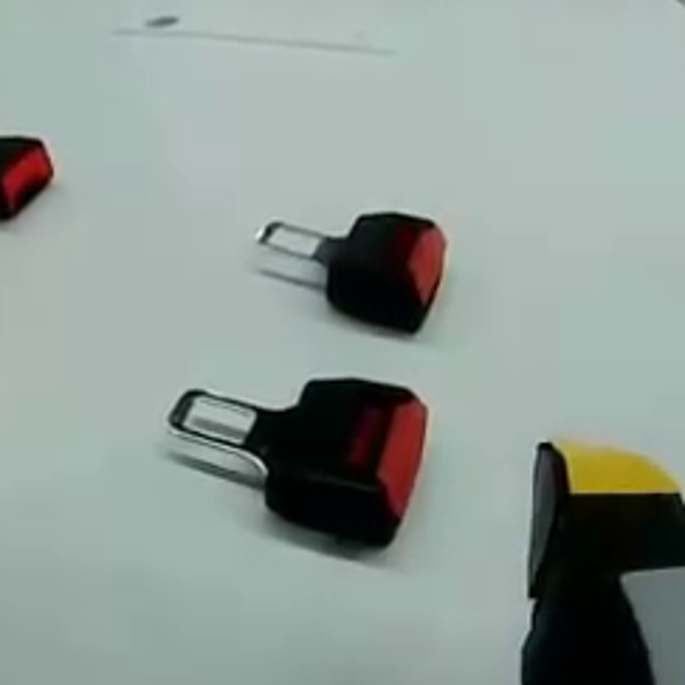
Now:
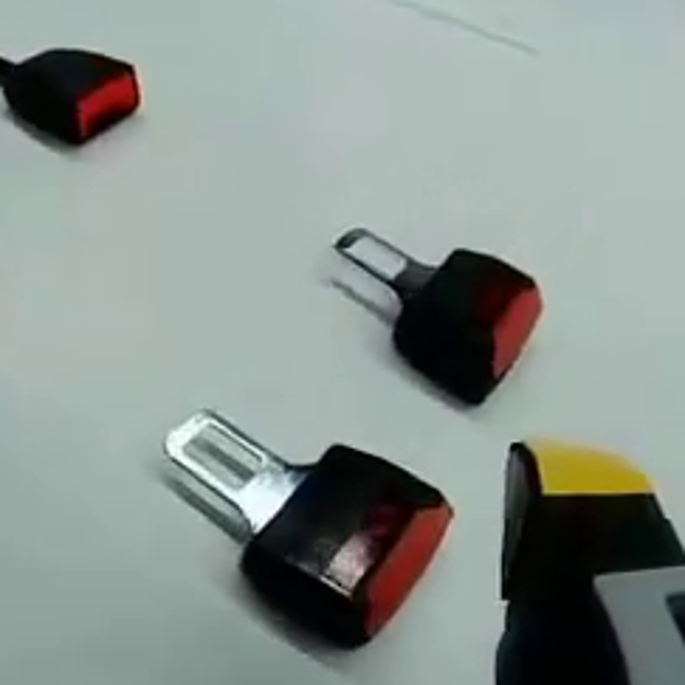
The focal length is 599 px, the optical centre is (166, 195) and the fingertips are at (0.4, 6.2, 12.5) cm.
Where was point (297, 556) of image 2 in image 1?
[306, 471]
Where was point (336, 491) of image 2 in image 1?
[323, 416]
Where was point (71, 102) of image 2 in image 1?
out of view
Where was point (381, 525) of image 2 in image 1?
[370, 426]
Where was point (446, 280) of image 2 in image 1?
[358, 242]
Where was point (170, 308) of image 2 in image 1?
[132, 325]
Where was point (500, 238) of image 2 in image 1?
[396, 205]
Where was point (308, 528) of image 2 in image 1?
[309, 450]
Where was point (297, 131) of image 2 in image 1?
[196, 163]
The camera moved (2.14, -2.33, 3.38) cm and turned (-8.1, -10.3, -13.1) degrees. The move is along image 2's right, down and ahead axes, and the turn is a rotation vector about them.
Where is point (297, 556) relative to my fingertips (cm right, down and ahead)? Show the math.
In image 1: (306, 471)
Lens distortion: too large to triangulate
Depth ≈ 13.3 cm
Right of the camera ≈ 3.4 cm
Down from the camera ≈ 9.4 cm
From the fingertips = (right, down, depth) - fingertips = (3.4, 9.4, 13.3) - (0.4, 6.2, 12.5) = (3.0, 3.2, 0.8) cm
Would closing now pinch that exact spot? no
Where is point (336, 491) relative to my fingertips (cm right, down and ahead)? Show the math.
In image 1: (323, 416)
Lens distortion: too large to triangulate
Depth ≈ 14.7 cm
Right of the camera ≈ 4.7 cm
Down from the camera ≈ 8.3 cm
From the fingertips = (right, down, depth) - fingertips = (4.7, 8.3, 14.7) - (0.4, 6.2, 12.5) = (4.3, 2.1, 2.2) cm
Would closing now pinch that exact spot? no
